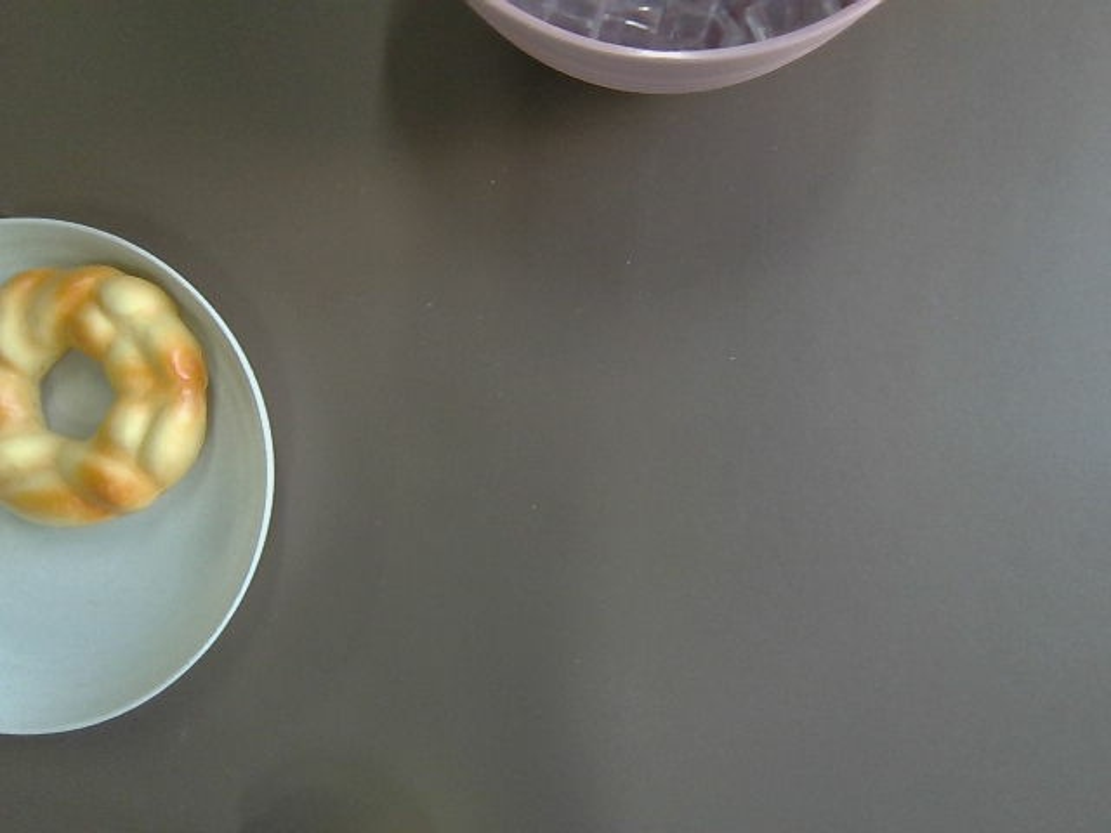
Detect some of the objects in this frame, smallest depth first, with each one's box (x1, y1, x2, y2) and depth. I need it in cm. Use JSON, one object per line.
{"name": "pink bowl", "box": [469, 0, 882, 94], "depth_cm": 25.0}
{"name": "braided bread ring", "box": [0, 266, 207, 526], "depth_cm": 31.6}
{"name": "white plate", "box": [0, 219, 274, 734], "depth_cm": 33.0}

